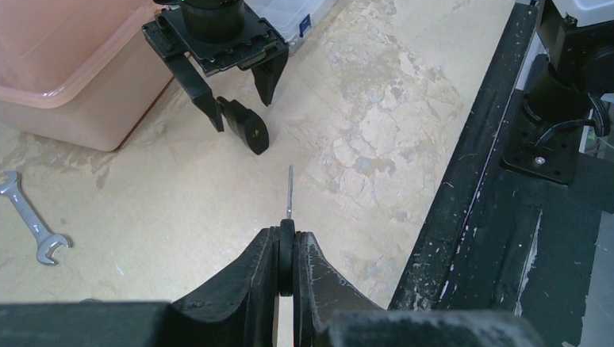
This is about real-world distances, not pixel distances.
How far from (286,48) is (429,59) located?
24.1 cm

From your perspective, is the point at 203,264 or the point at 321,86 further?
the point at 321,86

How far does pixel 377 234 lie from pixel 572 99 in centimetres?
24.0

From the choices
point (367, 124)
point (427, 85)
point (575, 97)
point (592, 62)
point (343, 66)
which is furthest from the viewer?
point (343, 66)

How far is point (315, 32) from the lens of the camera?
1.788ft

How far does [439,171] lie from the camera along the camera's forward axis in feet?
1.271

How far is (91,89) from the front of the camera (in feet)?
1.224

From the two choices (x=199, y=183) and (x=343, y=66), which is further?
(x=343, y=66)

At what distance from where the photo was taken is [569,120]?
1.199 feet

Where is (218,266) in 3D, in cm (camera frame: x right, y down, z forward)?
(-9.1, 9.6, 35.0)

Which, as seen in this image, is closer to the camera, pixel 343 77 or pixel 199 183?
pixel 199 183

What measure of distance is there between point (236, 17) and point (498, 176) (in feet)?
1.043

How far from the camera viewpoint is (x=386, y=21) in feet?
1.789

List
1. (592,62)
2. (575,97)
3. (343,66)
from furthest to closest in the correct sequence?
1. (343,66)
2. (575,97)
3. (592,62)

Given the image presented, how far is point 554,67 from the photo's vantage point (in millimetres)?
321

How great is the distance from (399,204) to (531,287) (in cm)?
14.1

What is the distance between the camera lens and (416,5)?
56.1cm

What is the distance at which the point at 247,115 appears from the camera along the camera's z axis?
384 mm

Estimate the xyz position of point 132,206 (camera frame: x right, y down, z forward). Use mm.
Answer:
(-206, 39, 399)

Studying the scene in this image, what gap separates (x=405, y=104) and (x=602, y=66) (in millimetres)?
199

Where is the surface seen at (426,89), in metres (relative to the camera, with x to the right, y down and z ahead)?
(0.160, -0.113, 0.459)

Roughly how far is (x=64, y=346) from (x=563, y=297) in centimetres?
37.7

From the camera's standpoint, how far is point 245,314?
0.063 metres
